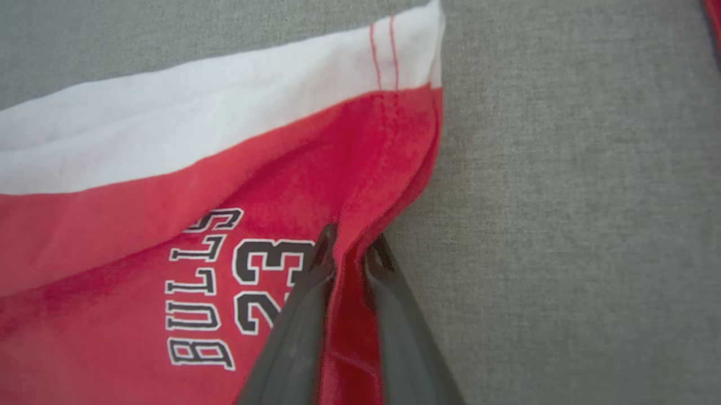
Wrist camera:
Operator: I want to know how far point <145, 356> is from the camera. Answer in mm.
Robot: roughly 102 millimeters
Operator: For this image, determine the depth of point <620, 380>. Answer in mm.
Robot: roughly 76 millimeters
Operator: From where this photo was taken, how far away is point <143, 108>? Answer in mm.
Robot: roughly 113 millimeters
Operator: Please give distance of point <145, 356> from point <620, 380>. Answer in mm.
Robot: roughly 161 millimeters
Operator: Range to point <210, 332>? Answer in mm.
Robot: roughly 96 millimeters
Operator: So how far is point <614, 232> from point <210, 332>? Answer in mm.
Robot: roughly 134 millimeters
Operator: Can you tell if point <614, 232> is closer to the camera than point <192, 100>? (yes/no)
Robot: yes
